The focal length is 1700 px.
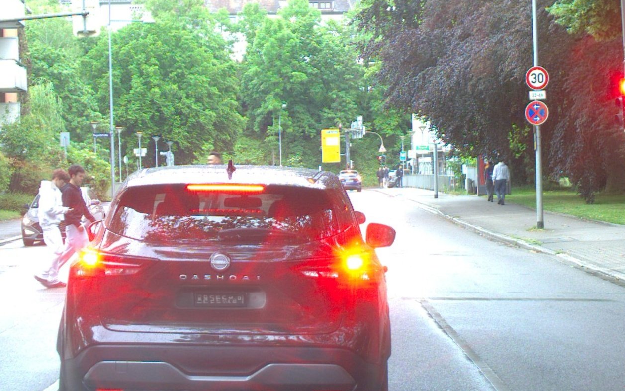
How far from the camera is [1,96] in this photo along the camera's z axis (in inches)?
2698

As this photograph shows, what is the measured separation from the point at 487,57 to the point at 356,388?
4592 cm

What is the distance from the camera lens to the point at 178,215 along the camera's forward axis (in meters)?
8.82

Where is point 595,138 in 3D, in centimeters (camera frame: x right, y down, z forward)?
(936, -188, 5638)

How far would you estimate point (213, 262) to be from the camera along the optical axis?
347 inches

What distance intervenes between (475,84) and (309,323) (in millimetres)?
50354

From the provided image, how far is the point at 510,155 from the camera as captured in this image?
73315mm

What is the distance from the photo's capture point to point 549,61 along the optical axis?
51613mm

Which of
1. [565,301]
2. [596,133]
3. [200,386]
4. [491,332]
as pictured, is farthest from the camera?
[596,133]

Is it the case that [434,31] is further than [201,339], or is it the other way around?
[434,31]

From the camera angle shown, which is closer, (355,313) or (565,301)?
(355,313)

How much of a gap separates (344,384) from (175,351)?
2.90ft

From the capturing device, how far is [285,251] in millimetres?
8819

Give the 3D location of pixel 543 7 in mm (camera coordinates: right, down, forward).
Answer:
(6428, -5187, 47455)

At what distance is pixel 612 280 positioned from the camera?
25553mm

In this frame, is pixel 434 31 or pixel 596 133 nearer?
pixel 596 133

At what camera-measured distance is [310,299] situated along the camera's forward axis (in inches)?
349

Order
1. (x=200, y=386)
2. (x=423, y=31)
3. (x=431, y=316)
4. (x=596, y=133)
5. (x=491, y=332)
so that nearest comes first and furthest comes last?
1. (x=200, y=386)
2. (x=491, y=332)
3. (x=431, y=316)
4. (x=596, y=133)
5. (x=423, y=31)

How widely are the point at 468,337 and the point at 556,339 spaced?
2.83ft

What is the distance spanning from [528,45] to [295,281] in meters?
40.8

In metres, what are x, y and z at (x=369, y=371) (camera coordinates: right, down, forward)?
(0.30, 0.91, 8.85)

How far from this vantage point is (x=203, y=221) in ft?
29.2

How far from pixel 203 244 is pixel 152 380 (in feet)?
2.44
